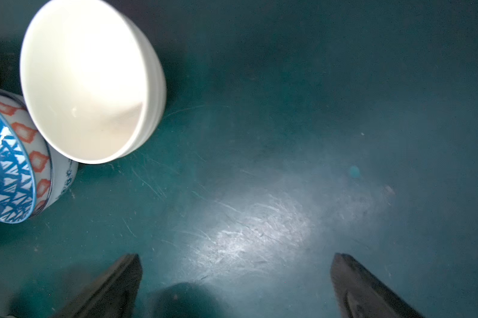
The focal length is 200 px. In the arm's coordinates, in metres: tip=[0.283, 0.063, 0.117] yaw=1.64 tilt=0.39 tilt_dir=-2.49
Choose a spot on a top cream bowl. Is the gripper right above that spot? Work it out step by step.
Top cream bowl: pixel (94, 79)
Going straight down, the gripper lands at: (254, 190)
Error right in the image ≈ -0.143 m
Error up in the image ≈ 0.099 m
Image right, in the arm's axes = (cos(yaw), sin(yaw)) = (cos(1.64), sin(1.64)) = (-0.069, 0.998)
Image up, in the arm's axes = (-sin(yaw), cos(yaw)) = (-0.998, -0.069)
Move = error right × image right + error up × image up = -0.143 × (-0.069, 0.998) + 0.099 × (-0.998, -0.069) = (-0.089, -0.150) m
Goal = tip + move = (0.283, 0.063) + (-0.089, -0.150) = (0.194, -0.087) m
Distance to move = √((-0.089)² + (-0.150)²) = 0.174 m
Lined up (within 0.02 m)? 0.174 ≥ 0.02, so no
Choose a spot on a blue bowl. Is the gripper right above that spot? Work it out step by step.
Blue bowl: pixel (5, 169)
Going straight down, the gripper lands at: (254, 190)
Error right in the image ≈ -0.200 m
Error up in the image ≈ 0.027 m
Image right, in the arm's axes = (cos(yaw), sin(yaw)) = (cos(1.64), sin(1.64)) = (-0.069, 0.998)
Image up, in the arm's axes = (-sin(yaw), cos(yaw)) = (-0.998, -0.069)
Move = error right × image right + error up × image up = -0.200 × (-0.069, 0.998) + 0.027 × (-0.998, -0.069) = (-0.013, -0.201) m
Goal = tip + move = (0.283, 0.063) + (-0.013, -0.201) = (0.270, -0.138) m
Distance to move = √((-0.013)² + (-0.201)²) = 0.201 m
Lined up (within 0.02 m)? 0.201 ≥ 0.02, so no
